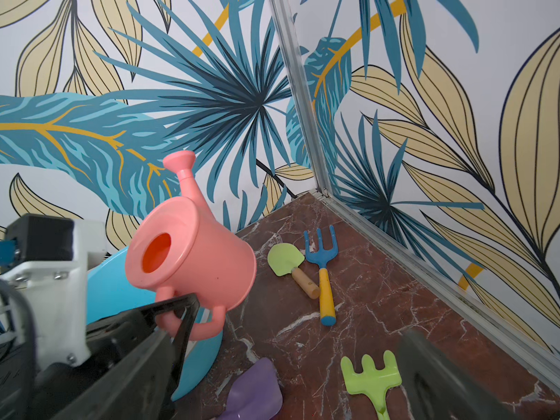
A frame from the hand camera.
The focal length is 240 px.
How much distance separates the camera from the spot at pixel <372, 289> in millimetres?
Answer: 424mm.
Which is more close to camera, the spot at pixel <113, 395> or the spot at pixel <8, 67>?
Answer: The spot at pixel <113, 395>.
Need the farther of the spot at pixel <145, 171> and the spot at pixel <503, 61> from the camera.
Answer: The spot at pixel <145, 171>.
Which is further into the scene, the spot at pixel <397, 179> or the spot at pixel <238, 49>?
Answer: The spot at pixel <238, 49>.
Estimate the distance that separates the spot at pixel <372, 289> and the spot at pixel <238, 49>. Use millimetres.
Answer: 555mm.
